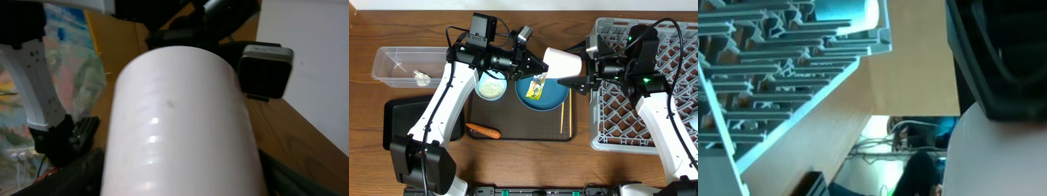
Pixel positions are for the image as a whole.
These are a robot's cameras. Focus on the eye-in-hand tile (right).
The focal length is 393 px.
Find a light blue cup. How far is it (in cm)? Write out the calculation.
Location: (845, 10)
Opposite edges: (816, 17), (878, 7)
Span in pixels = sqrt((878 - 816)^2 + (17 - 7)^2) = 63 px
True span: about 10.2 cm
Depth = focal length * true span / span in pixels = 393 * 10.2 / 63 = 63.6 cm
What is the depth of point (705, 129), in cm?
32.7
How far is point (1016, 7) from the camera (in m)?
0.135
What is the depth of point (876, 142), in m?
3.318
